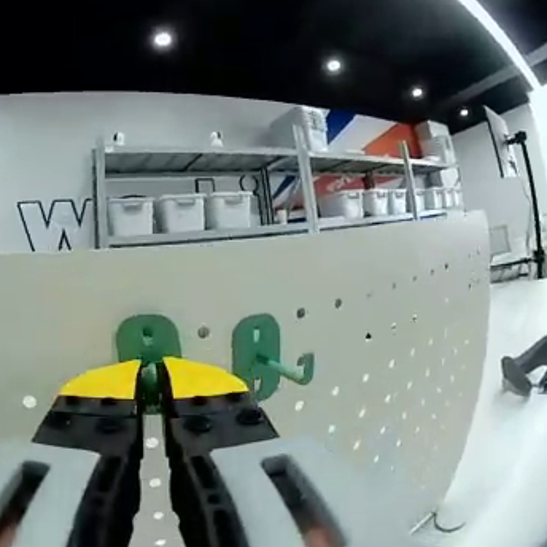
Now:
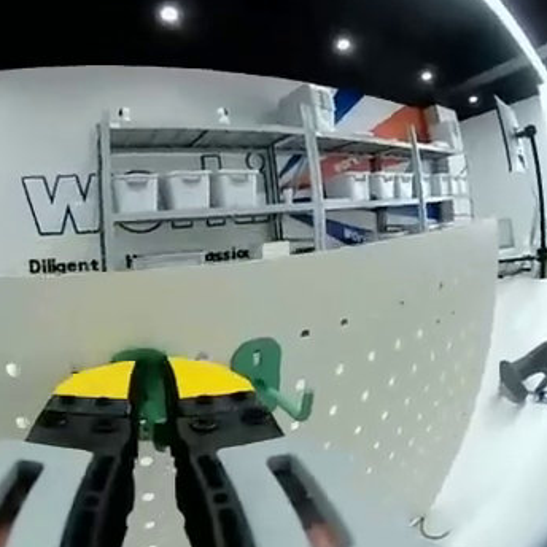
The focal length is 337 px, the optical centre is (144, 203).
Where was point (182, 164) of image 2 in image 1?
[176, 188]
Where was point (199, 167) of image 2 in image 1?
[193, 191]
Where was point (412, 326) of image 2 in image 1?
[410, 309]
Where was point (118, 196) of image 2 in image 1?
[113, 219]
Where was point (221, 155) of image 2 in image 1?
[215, 178]
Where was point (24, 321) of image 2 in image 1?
[34, 297]
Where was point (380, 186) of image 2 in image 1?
[374, 203]
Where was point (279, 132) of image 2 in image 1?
[271, 154]
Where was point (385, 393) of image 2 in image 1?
[386, 375]
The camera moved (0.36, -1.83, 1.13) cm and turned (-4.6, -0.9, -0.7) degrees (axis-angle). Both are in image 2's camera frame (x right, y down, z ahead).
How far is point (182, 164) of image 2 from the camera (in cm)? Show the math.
Match in image 1: (176, 188)
Lens distortion: small
Without the rotation = (176, 188) rotated by (4.6, 0.9, 0.7) degrees = (182, 161)
Shift in y = 161 - 164 = -3 px, too small to triangulate
Depth ≈ 270.5 cm
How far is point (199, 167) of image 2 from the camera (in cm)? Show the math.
Match in image 1: (193, 191)
Lens distortion: small
Without the rotation = (193, 191) rotated by (4.6, 0.9, 0.7) degrees = (199, 164)
Shift in y = 164 - 167 = -3 px, too small to triangulate
Depth ≈ 273.6 cm
